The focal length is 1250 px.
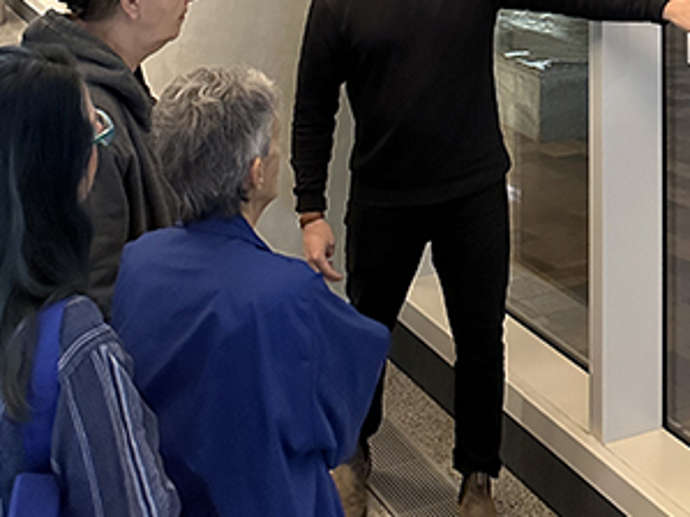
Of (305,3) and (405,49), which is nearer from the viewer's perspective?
(405,49)

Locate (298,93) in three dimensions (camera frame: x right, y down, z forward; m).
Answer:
(-0.13, -0.45, 3.46)

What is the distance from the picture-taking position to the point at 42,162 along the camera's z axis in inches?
58.5

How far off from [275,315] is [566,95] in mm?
2356

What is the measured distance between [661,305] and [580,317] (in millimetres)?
565

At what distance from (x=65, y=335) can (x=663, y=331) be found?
226 centimetres

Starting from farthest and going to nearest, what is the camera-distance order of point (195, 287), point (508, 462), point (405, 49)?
1. point (508, 462)
2. point (405, 49)
3. point (195, 287)

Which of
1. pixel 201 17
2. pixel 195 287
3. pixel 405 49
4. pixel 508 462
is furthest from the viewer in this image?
pixel 201 17

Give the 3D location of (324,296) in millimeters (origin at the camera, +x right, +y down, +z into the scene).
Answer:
(-29, 54, 1842)

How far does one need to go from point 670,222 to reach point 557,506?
2.81 feet

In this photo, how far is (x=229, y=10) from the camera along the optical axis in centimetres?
454

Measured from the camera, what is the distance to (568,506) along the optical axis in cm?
345

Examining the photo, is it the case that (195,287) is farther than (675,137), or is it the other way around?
(675,137)

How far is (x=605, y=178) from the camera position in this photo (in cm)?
324

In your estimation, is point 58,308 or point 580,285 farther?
point 580,285

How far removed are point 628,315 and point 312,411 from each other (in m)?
1.70

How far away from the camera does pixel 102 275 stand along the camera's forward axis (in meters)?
2.38

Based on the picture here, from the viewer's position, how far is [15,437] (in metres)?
1.48

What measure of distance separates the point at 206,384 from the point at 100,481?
34 cm

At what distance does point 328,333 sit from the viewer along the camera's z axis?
6.06 ft

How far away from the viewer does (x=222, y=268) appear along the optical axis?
1.83 m

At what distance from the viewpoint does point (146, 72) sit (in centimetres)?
472

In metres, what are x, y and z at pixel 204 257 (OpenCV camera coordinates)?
(-0.20, 0.00, 1.84)
